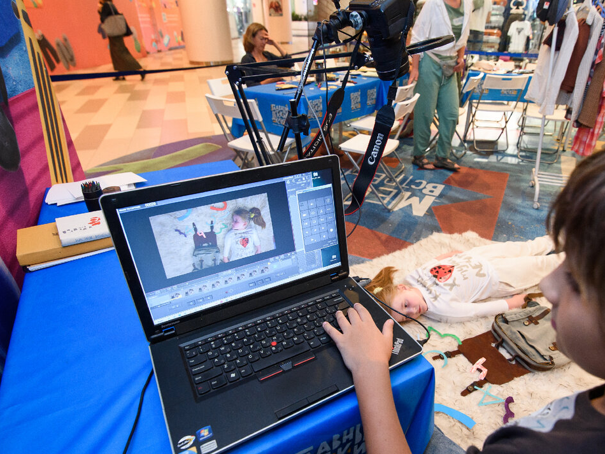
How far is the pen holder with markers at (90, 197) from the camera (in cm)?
119.7
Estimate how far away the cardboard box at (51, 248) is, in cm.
97.9
